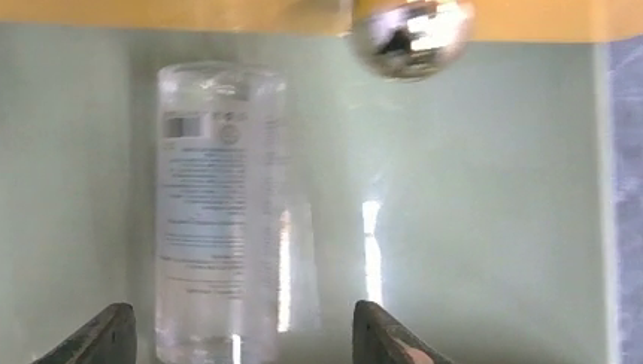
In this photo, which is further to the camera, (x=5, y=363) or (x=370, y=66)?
(x=5, y=363)

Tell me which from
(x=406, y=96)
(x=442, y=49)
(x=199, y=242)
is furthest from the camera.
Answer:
(x=406, y=96)

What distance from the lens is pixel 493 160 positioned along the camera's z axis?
0.781 feet

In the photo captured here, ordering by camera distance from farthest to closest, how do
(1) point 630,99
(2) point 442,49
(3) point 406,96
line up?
1. (1) point 630,99
2. (3) point 406,96
3. (2) point 442,49

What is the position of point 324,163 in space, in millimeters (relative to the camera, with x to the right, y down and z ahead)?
(1, -7, 269)

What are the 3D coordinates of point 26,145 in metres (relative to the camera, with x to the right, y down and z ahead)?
(-0.103, -0.013, 0.217)

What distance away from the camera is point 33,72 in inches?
8.61

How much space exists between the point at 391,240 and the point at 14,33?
16.9 cm

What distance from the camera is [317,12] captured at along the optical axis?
0.147 m

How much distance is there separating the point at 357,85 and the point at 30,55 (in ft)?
0.424

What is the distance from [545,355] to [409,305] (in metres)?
0.061

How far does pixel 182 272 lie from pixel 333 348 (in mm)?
101

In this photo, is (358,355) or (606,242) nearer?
(358,355)

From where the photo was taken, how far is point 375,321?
0.415ft

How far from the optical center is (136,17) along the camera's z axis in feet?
0.469

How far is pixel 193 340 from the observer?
193mm

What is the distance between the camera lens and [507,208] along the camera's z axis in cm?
23.7

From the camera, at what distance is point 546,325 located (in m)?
0.231

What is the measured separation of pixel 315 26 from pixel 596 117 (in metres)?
0.106

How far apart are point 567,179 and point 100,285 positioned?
0.165 m

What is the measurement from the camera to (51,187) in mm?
220

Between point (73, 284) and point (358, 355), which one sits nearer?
point (358, 355)

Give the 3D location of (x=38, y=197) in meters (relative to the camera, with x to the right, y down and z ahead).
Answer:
(-0.100, 0.005, 0.218)
